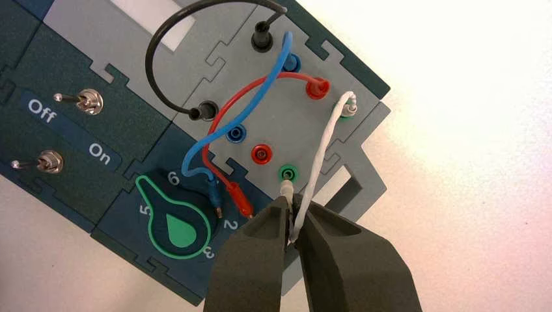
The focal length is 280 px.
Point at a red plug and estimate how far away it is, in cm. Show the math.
Location: (317, 89)
Endpoints: (309, 96), (325, 80)
Size in pixels = √((325 - 309)² + (96 - 80)²) = 23 px
Real size ≈ 1.5 cm
Depth = focal length · real size / size in pixels = 280 · 1.5 / 23 = 18.3 cm
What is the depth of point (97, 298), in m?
0.32
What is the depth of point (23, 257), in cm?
30.6
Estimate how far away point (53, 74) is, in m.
0.18
